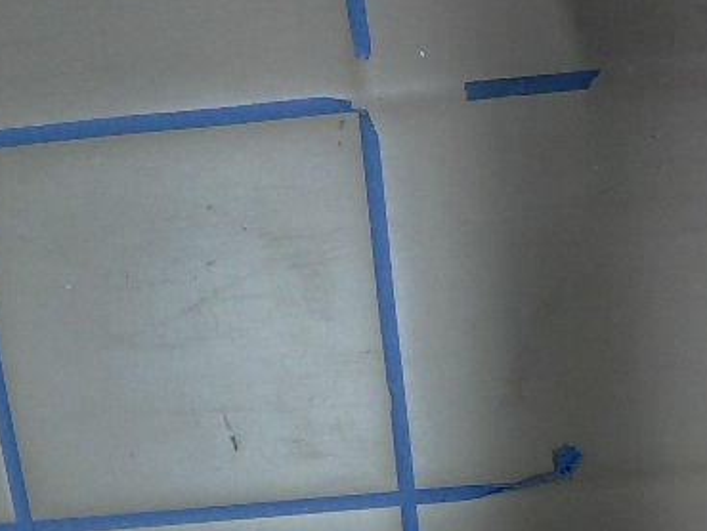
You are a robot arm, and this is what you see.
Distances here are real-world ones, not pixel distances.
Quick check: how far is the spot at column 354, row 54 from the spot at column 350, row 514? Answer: 10.9 inches.
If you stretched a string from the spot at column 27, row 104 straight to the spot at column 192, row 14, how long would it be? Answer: 4.3 inches.
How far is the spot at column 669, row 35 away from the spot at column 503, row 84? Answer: 3.7 inches.
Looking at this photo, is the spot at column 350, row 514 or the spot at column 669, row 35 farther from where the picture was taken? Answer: The spot at column 350, row 514.
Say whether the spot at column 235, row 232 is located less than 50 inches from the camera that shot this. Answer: Yes.
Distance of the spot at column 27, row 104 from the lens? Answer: 20.6 inches.
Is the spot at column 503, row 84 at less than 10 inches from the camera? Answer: No.
